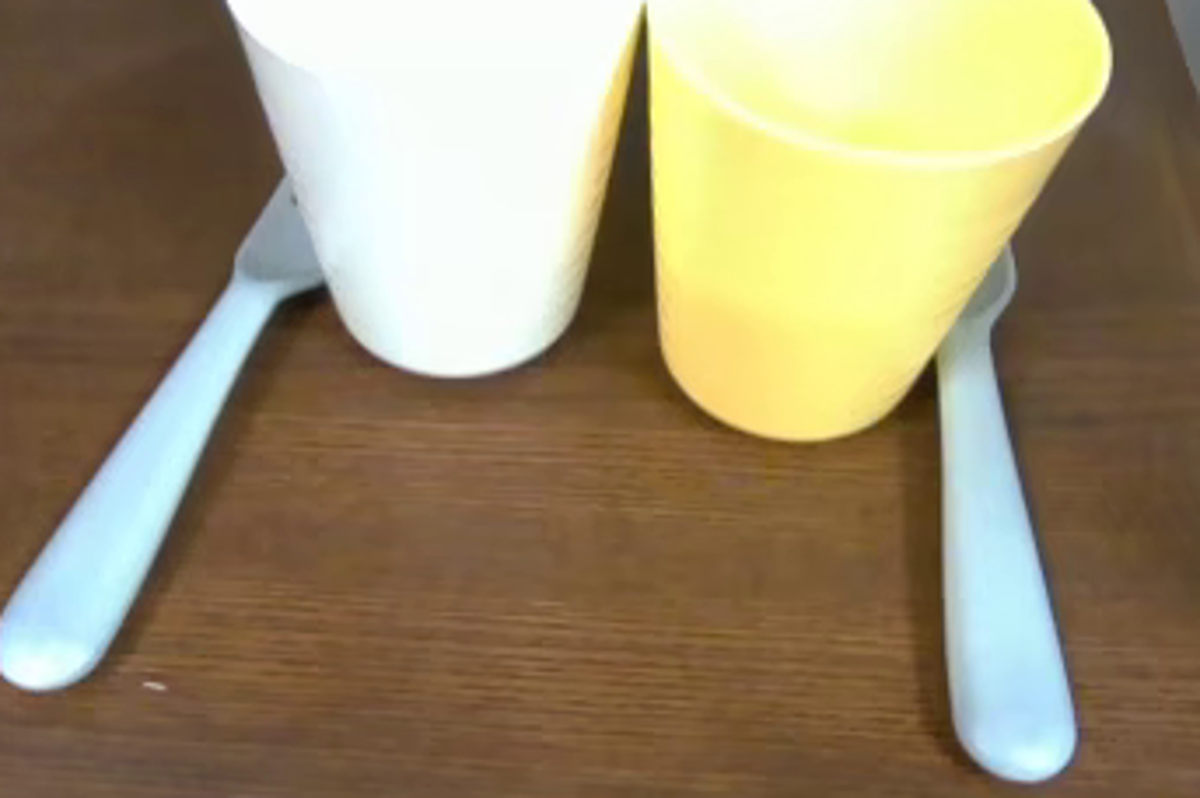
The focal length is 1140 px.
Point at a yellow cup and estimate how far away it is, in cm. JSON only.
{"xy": [879, 54], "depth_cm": 22.3}
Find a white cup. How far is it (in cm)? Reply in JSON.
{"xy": [421, 131], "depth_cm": 19.0}
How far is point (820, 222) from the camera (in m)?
0.18
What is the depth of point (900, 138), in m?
0.23
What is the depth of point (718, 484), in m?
0.24
